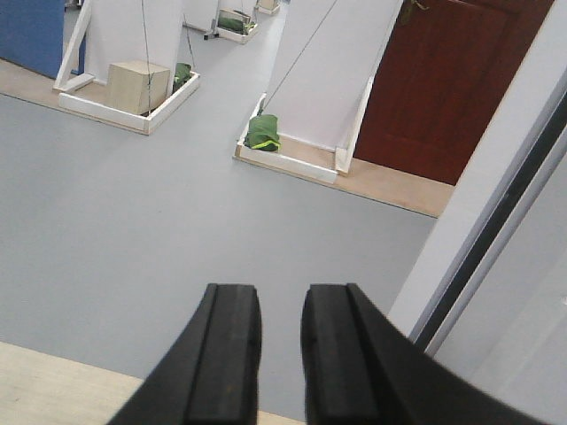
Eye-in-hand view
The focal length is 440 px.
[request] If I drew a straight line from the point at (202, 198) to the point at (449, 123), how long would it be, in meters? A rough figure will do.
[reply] 1.7 meters.
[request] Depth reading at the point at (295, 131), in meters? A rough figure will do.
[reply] 3.0 meters.
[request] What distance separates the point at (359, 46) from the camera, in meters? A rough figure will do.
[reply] 2.7 meters.
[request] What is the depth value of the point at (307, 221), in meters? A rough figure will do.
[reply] 2.2 meters.
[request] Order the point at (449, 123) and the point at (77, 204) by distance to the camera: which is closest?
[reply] The point at (77, 204).
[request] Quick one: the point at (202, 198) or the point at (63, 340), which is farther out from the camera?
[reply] The point at (202, 198).
